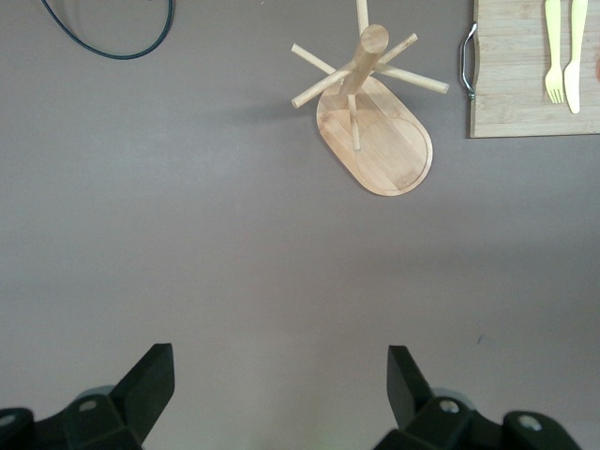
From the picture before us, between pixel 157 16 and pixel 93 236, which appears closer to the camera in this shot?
pixel 157 16

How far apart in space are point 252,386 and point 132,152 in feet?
1.553

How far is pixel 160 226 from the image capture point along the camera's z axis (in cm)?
63.5

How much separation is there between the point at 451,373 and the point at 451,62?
54.7 centimetres

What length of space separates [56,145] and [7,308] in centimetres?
31.6

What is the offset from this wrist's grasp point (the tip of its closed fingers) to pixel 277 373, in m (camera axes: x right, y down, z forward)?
(-0.036, 0.207, 0.510)

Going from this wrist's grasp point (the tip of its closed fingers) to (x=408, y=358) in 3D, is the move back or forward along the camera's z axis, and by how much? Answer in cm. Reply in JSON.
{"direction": "back", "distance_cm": 2.8}

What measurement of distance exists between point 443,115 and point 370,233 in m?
0.231

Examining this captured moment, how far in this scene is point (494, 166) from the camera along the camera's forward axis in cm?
61.3

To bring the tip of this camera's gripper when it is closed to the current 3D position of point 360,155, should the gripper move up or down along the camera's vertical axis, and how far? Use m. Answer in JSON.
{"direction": "up", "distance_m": 0.185}

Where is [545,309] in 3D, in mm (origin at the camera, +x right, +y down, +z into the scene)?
(436, 146, 649)

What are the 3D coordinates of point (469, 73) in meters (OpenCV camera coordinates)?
(0.271, -0.254, 0.588)

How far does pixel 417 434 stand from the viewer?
0.088 m

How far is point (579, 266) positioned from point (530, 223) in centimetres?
12.2

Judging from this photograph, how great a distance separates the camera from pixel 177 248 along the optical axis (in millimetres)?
640

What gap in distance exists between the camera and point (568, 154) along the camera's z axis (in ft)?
1.996

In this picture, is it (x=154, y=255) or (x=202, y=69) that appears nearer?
(x=202, y=69)

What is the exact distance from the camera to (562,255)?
63.4 cm

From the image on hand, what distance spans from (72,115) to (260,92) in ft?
1.052

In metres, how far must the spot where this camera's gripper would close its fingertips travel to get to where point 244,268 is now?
0.489

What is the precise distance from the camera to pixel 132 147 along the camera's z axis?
2.019 ft

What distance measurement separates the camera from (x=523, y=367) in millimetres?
666

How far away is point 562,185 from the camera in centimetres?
61.6

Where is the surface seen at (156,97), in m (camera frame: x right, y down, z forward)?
(-0.245, -0.220, 0.603)

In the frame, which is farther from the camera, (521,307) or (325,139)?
(521,307)
